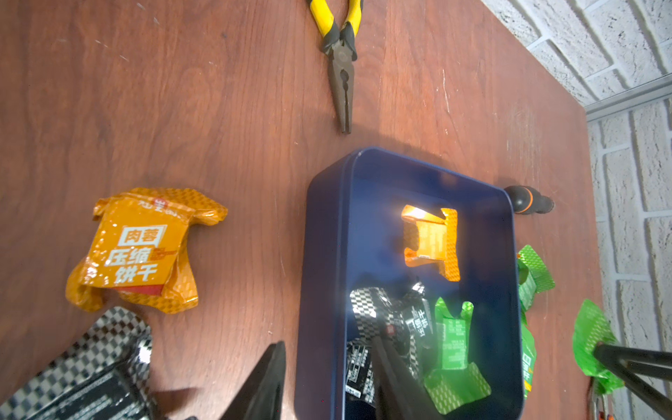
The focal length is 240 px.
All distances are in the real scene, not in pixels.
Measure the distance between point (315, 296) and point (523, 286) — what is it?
0.286m

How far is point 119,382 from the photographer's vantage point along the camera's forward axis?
0.367 feet

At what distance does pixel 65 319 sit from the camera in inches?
4.64

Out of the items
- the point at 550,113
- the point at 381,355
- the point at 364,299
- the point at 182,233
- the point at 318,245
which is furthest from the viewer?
the point at 550,113

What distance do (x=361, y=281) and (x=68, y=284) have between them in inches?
6.91

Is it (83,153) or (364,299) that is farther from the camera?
(364,299)

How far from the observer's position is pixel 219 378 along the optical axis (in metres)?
0.145

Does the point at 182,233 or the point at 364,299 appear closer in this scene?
the point at 182,233

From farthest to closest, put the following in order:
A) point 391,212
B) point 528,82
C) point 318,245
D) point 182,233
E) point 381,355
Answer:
point 528,82, point 391,212, point 318,245, point 182,233, point 381,355

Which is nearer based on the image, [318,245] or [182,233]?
[182,233]

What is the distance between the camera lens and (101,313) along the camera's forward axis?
123mm

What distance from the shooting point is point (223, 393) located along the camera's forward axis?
0.145 m

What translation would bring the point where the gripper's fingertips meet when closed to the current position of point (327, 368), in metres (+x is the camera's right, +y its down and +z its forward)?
(-0.003, 0.030, 0.037)

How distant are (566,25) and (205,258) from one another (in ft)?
2.171

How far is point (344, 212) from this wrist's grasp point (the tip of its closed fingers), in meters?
0.069

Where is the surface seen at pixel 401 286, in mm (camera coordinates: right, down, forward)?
(65, 63, 219)

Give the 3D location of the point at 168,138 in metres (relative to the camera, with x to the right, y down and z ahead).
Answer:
(-0.103, -0.045, 0.147)

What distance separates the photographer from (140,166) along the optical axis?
0.139m

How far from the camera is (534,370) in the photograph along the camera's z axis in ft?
1.058

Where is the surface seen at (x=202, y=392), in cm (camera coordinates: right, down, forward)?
(-7.7, 10.0, 14.0)

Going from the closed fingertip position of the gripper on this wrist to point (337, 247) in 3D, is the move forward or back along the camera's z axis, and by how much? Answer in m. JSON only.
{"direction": "forward", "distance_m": 0.044}

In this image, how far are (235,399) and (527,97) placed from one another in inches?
22.42

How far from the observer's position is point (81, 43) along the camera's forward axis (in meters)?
0.133

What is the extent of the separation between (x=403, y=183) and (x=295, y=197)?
0.339 feet

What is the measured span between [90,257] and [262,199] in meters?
0.092

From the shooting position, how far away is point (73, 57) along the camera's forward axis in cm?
13.1

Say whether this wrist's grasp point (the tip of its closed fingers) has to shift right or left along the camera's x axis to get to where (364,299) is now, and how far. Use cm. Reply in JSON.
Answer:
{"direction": "right", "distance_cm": 2.6}
